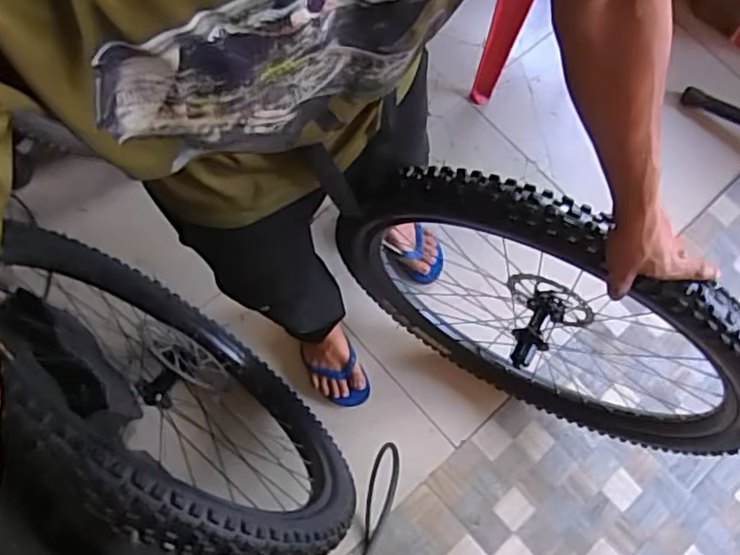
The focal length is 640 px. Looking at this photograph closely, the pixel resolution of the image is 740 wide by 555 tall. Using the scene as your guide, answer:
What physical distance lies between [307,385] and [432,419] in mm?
275

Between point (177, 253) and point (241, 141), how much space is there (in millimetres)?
1065

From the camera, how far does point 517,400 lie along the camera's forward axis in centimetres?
135.6

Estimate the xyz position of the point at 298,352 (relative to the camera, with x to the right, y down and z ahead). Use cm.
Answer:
(-15.3, 16.2, 138.6)

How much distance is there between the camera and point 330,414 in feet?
4.33

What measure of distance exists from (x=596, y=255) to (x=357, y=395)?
0.76m

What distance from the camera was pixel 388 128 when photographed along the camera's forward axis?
69.7cm

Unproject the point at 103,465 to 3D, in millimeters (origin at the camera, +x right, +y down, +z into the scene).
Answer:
(-272, 193, 675)

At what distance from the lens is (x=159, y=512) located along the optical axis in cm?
69.3

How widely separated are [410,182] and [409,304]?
0.47 m

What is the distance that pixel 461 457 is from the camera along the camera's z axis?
1330 mm

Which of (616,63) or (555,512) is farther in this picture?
(555,512)

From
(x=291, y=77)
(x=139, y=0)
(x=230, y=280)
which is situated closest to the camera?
(x=139, y=0)

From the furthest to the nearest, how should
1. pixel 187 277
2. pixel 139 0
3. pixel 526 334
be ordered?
pixel 187 277, pixel 526 334, pixel 139 0

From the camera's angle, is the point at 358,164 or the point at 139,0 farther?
the point at 358,164

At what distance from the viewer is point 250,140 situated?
47.2 centimetres

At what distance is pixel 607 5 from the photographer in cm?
45.1

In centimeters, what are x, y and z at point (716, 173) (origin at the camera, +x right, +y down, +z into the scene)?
(85.0, -25.5, 151.5)

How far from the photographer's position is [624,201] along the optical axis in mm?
598

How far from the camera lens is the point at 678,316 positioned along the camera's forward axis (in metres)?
0.69

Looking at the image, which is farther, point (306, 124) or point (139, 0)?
point (306, 124)

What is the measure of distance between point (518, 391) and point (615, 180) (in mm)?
826

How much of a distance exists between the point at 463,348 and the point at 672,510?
553mm
